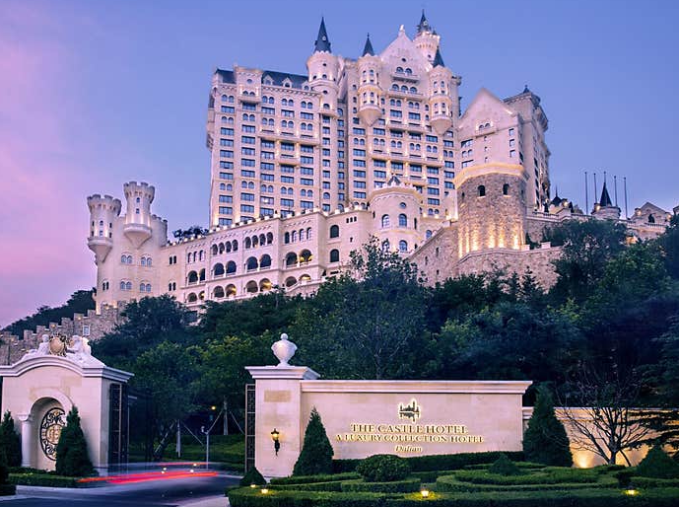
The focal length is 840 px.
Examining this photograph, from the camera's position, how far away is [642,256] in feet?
158

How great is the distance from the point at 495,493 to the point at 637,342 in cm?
1795

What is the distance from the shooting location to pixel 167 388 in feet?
135

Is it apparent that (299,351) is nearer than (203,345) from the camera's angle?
Yes

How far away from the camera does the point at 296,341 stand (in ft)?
157

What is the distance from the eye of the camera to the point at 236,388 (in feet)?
156

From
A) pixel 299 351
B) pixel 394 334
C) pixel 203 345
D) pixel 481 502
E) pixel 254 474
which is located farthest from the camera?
pixel 203 345

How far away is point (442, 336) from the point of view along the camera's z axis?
39496 millimetres

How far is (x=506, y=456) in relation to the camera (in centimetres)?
2091

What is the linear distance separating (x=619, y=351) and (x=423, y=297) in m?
13.4

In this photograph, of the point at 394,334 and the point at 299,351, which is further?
the point at 299,351

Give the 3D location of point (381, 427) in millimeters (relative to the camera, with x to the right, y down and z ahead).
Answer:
(1162, 4781, 23032)

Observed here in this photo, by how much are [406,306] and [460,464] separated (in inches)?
613

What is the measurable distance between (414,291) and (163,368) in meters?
15.2

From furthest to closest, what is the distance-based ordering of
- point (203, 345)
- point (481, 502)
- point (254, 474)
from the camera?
point (203, 345)
point (254, 474)
point (481, 502)

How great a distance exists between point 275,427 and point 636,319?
17262mm

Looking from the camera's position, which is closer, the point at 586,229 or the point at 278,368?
the point at 278,368

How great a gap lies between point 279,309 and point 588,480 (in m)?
56.3

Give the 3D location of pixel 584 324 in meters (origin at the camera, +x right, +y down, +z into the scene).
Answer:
(10.32, 2.97, 35.75)

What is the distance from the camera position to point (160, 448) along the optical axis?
41000 mm

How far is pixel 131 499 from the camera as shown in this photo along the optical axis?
2146 cm

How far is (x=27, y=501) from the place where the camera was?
20161 mm

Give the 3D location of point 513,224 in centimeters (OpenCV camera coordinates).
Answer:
(1336, -222, 6508)
